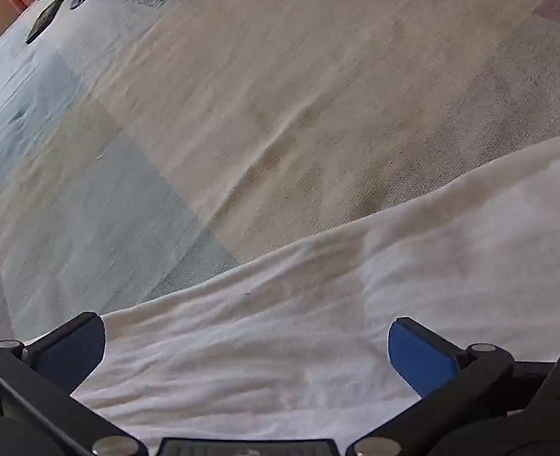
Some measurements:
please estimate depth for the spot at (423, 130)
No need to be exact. The depth is 0.22 m.
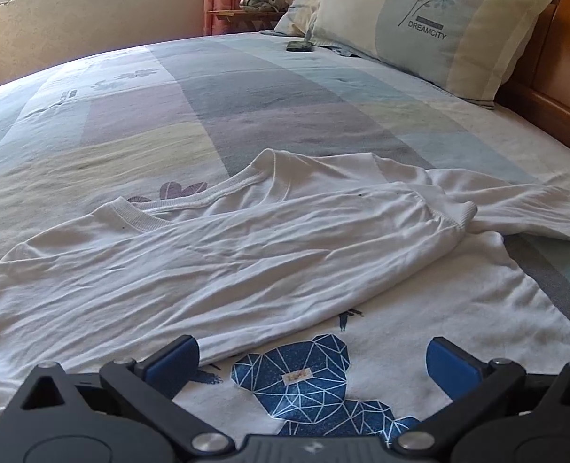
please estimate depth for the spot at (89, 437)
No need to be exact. The depth is 0.05 m.
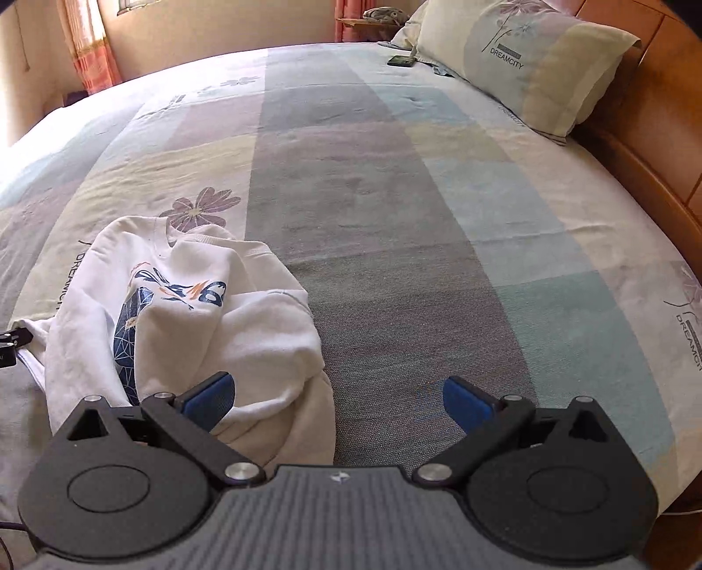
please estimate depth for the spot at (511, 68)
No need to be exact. The depth is 0.51 m.
